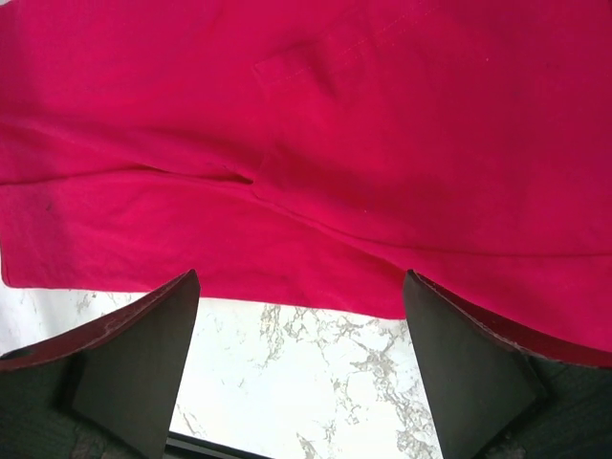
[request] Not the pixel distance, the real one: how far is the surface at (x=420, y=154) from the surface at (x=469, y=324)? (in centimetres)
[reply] 15.2 centimetres or so.
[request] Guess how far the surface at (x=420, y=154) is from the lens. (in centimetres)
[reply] Its depth is about 22.4 centimetres.
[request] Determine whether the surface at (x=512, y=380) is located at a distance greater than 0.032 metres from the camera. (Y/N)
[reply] Y
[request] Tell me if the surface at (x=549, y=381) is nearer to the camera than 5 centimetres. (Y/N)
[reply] N
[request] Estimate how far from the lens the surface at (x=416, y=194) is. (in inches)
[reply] Somewhere near 9.1 inches.
